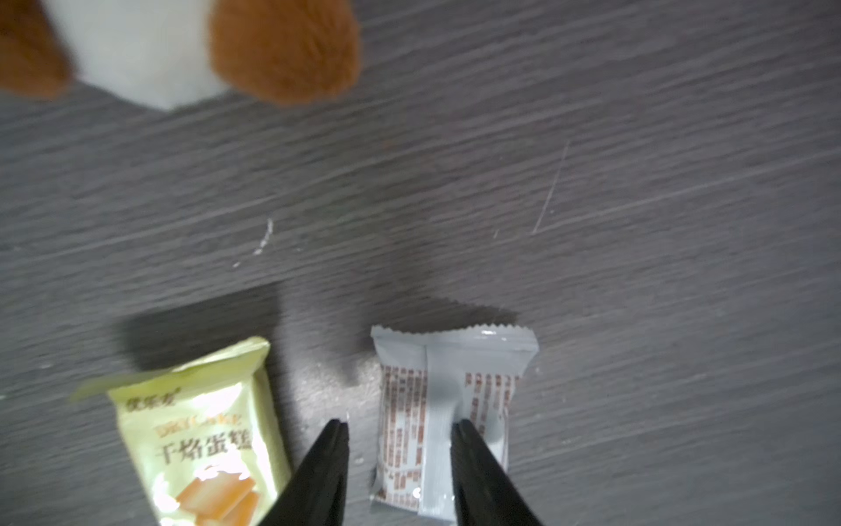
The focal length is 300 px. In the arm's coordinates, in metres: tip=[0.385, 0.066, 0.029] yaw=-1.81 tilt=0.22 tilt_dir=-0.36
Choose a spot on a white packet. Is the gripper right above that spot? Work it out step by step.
White packet: at (451, 375)
Spot straight below the gripper: (410, 424)
Gap right in the picture ≈ 0.012 m
Gap up in the picture ≈ 0.017 m
Picture right, in the arm's axes = (cos(yaw), sin(yaw)) = (cos(-1.81), sin(-1.81)) = (-0.237, -0.972)
Picture up, in the arm's axes = (-sin(yaw), cos(yaw)) = (0.972, -0.237)
Move = gap right × picture right + gap up × picture up = 0.012 × (-0.237, -0.972) + 0.017 × (0.972, -0.237) = (0.014, -0.016) m
New position = tip + move = (0.385, 0.066) + (0.014, -0.016) = (0.399, 0.050) m
Length of the move = √(0.014² + (-0.016)²) = 0.021 m
Lined up (within 0.02 m)? 0.021 ≥ 0.02, so no
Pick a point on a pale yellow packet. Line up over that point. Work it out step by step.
Pale yellow packet: at (197, 421)
Spot straight below the gripper: (410, 424)
Gap right in the picture ≈ -0.070 m
Gap up in the picture ≈ 0.004 m
Picture right, in the arm's axes = (cos(yaw), sin(yaw)) = (cos(-1.81), sin(-1.81)) = (-0.237, -0.972)
Picture up, in the arm's axes = (-sin(yaw), cos(yaw)) = (0.972, -0.237)
Move = gap right × picture right + gap up × picture up = -0.070 × (-0.237, -0.972) + 0.004 × (0.972, -0.237) = (0.020, 0.067) m
New position = tip + move = (0.385, 0.066) + (0.020, 0.067) = (0.405, 0.133) m
Length of the move = √(0.020² + 0.067²) = 0.070 m
Lined up to begin with (within 0.02 m)? 0.070 ≥ 0.02, so no
